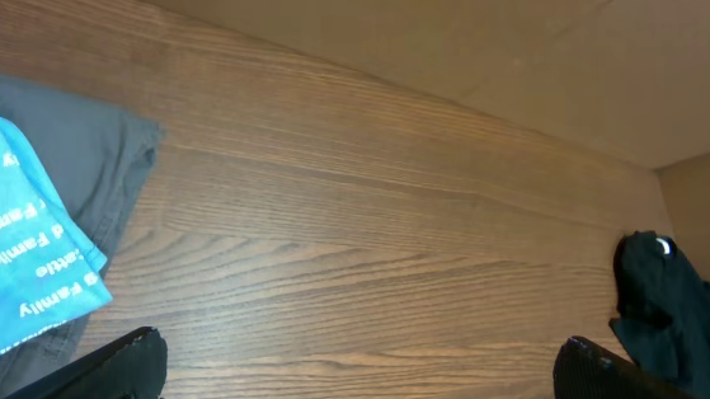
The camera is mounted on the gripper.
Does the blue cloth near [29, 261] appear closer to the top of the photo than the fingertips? yes
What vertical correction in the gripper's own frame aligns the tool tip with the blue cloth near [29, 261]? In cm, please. down by 8.0
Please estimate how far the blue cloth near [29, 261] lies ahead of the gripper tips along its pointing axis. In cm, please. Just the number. 15.4
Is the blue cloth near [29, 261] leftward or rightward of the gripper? left
